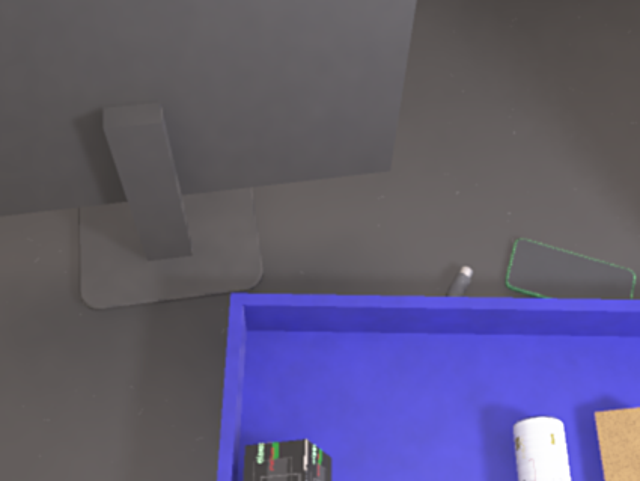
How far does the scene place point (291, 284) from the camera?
3.465 feet

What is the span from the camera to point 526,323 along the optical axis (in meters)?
0.995

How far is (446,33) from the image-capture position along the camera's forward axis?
1.260 metres

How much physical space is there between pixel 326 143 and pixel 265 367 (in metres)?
0.268

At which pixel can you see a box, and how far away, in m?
(633, 457), 0.918 m

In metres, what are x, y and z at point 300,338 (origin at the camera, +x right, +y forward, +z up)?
(-0.023, 1.018, -0.115)

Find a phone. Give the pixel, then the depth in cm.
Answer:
(565, 275), 105.9 cm

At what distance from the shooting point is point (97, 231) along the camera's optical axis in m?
1.076

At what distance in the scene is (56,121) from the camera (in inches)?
33.19

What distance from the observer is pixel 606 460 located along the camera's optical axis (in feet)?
3.043

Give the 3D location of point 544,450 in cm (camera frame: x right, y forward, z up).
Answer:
(23.5, 90.4, -22.0)

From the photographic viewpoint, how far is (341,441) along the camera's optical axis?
0.960 meters

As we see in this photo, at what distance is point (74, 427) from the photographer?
966 mm
